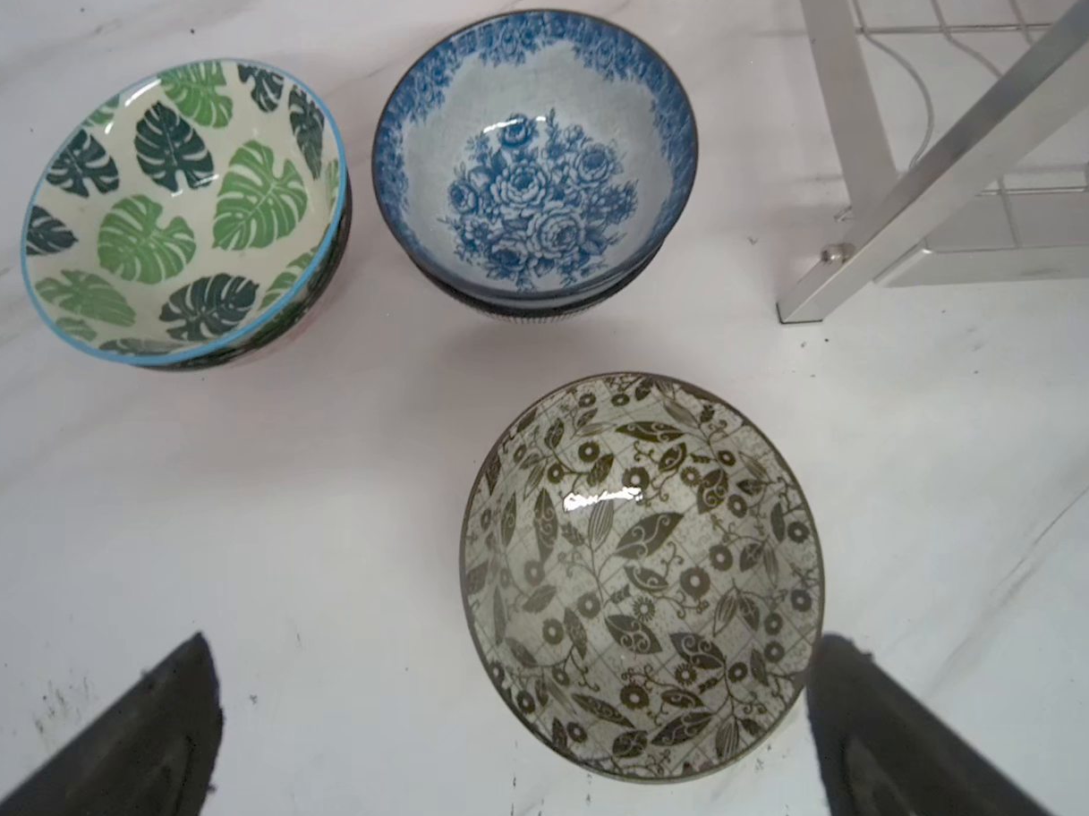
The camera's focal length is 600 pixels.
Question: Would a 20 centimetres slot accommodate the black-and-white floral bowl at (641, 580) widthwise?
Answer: yep

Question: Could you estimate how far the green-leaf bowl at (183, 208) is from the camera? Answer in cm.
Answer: about 26 centimetres

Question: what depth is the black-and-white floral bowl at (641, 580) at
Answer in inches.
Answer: about 9 inches

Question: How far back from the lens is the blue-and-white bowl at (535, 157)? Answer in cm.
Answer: about 27 centimetres

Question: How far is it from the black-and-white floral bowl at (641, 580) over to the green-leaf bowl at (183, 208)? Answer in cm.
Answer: about 24 centimetres

